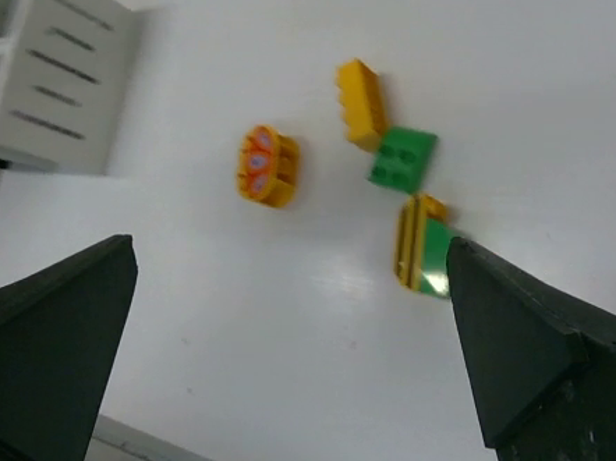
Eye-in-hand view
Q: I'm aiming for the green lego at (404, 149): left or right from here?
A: right
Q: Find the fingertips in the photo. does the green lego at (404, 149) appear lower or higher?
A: higher
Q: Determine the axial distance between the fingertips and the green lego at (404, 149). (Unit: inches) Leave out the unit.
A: 7.1
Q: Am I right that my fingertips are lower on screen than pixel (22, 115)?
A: yes
